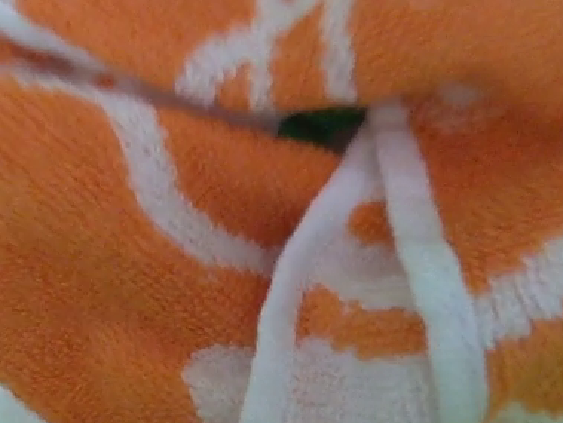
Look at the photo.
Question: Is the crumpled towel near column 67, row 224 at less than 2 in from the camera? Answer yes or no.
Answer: No.

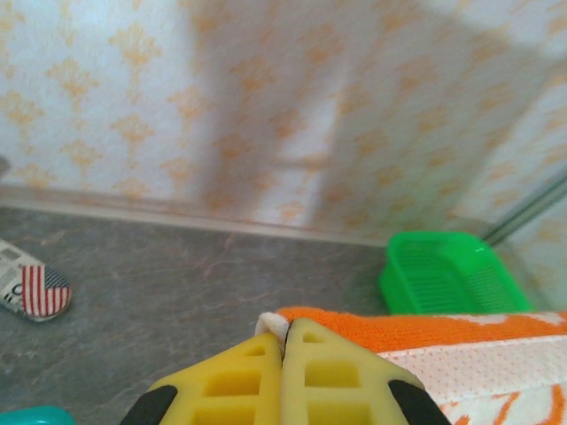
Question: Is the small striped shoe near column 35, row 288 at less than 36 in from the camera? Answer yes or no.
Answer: Yes.

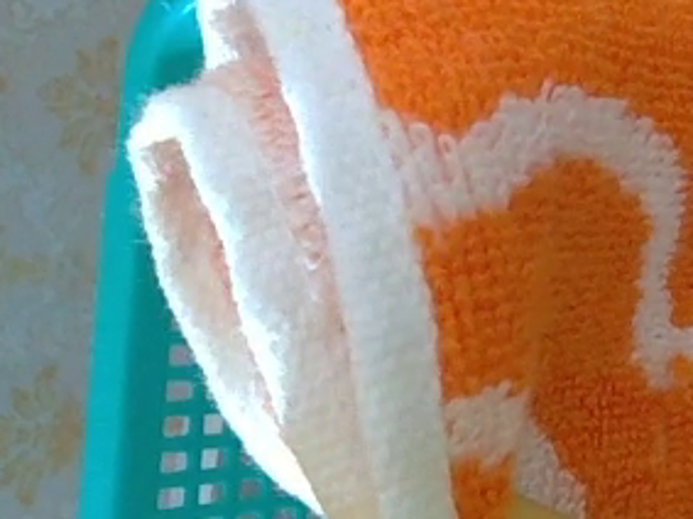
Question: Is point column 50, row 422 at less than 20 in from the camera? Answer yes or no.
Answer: Yes.

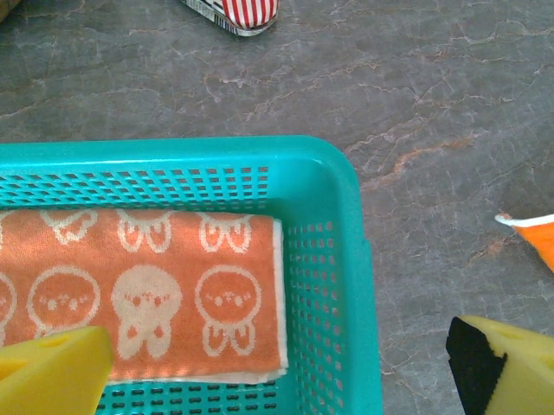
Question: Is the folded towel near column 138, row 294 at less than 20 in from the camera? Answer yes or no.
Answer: Yes.

